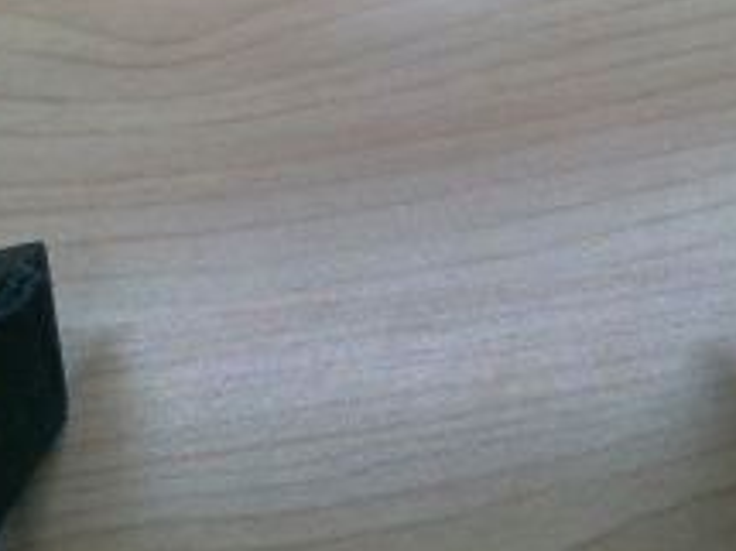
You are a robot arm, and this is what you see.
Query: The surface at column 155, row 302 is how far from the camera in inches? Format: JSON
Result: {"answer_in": 5.2}
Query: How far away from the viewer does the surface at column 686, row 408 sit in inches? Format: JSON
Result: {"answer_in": 5.0}
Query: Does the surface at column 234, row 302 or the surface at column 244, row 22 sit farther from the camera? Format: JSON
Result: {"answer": "surface at column 244, row 22"}
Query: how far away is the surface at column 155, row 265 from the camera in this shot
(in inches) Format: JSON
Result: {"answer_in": 5.3}
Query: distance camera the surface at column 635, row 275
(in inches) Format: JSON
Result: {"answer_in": 5.3}
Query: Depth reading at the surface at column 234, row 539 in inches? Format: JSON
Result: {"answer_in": 4.6}
